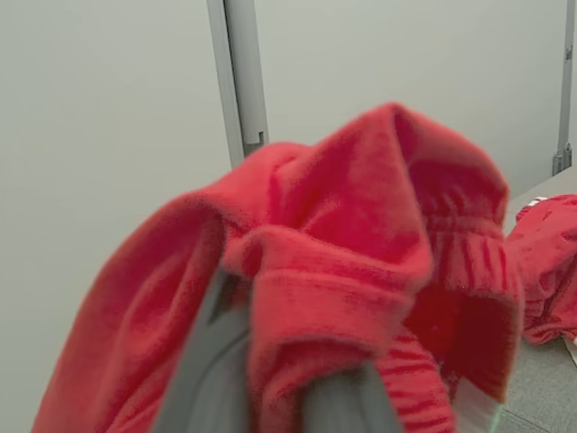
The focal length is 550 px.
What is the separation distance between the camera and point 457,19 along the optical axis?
107.8 cm

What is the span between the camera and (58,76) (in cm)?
59.5

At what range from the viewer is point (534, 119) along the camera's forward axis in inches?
55.32

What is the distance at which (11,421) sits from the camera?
25.27 inches

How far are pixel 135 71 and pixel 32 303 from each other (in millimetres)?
302

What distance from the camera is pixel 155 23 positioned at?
0.659 m

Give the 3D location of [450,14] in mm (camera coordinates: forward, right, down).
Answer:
(1059, 322, -400)

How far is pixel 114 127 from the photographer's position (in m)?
0.652

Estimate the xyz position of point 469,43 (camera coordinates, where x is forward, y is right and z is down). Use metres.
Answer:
(1.124, 0.380, -0.363)

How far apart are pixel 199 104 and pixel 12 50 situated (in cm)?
24.0

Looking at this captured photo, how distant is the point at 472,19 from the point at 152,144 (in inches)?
30.42

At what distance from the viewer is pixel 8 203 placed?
588 mm

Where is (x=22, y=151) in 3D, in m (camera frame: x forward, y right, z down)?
(0.586, -0.289, -0.072)

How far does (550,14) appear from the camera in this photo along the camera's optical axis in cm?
133.4

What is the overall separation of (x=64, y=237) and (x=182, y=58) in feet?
0.879

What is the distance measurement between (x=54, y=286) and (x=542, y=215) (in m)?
0.546

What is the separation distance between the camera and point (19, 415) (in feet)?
2.116

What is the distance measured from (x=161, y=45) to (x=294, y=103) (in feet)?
0.791
